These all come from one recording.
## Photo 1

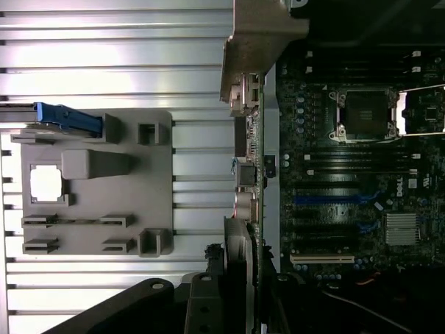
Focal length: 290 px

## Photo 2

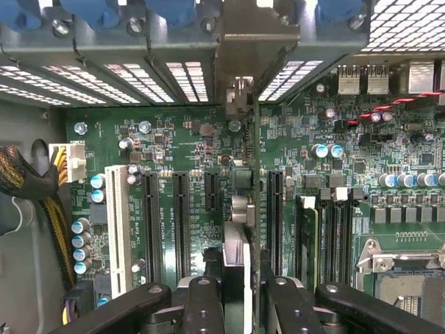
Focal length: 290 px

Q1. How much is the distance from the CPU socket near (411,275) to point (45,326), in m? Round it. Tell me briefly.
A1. Close to 0.24 metres.

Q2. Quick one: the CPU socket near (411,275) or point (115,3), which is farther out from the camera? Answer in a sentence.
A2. The CPU socket near (411,275) is more distant.

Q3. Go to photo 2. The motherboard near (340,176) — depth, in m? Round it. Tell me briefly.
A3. Somewhere near 0.19 metres.

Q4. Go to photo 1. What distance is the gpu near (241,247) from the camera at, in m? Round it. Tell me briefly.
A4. Somewhere near 0.13 metres.

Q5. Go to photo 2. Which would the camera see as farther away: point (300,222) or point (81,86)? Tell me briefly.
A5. Point (300,222).

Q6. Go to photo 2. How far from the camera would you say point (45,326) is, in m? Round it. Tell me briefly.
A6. About 0.17 metres from the camera.

